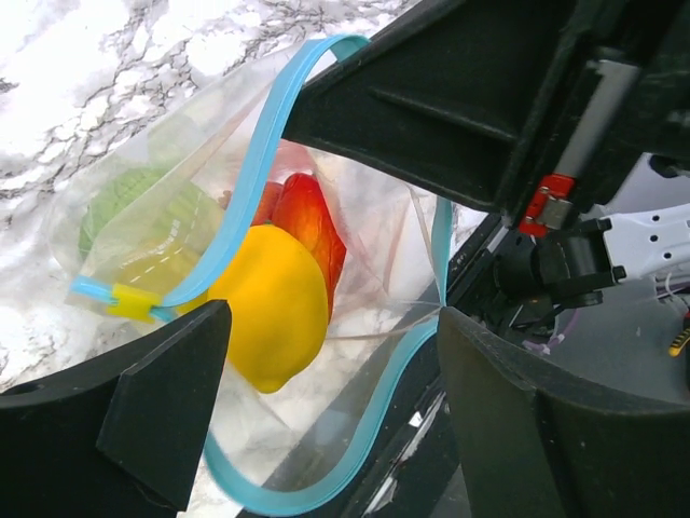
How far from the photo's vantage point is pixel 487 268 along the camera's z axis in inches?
20.33

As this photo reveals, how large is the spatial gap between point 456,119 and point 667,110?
0.050 metres

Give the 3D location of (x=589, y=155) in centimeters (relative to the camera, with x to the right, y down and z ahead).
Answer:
(6.2, -2.8, 10.8)

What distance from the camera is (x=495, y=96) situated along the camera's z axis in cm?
12.1

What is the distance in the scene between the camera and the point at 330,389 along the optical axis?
0.401 metres

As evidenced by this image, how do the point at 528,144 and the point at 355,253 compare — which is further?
the point at 355,253

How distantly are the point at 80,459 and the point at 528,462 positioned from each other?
76mm

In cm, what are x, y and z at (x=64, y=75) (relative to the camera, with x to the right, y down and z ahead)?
(-24.0, -16.0, 35.3)

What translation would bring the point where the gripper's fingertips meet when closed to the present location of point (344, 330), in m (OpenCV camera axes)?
(0.003, 0.047, 0.272)

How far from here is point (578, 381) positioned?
0.272 feet

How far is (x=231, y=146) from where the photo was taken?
0.402 m

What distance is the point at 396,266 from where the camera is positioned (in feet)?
1.533

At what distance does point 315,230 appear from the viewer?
29.6 centimetres

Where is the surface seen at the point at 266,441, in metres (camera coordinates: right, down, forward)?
(-0.070, 0.153, 0.363)

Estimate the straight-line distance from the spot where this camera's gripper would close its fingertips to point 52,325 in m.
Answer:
0.268

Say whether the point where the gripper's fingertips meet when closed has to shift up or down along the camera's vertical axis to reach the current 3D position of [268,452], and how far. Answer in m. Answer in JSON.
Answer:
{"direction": "down", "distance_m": 0.143}

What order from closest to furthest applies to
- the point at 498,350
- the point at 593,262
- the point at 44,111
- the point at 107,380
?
the point at 107,380
the point at 498,350
the point at 44,111
the point at 593,262

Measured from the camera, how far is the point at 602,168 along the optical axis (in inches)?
4.21

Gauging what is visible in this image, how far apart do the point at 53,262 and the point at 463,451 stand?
333 millimetres

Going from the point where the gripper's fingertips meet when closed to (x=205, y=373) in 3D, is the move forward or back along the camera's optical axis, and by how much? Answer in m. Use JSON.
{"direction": "back", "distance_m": 0.023}

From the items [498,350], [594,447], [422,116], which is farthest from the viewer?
[422,116]

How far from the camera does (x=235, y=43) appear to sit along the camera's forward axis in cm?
43.6

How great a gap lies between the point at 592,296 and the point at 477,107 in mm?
360

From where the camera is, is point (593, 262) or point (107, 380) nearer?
point (107, 380)

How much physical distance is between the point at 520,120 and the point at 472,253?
0.414 meters

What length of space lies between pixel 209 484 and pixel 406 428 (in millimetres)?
195

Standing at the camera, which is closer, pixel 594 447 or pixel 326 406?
pixel 594 447
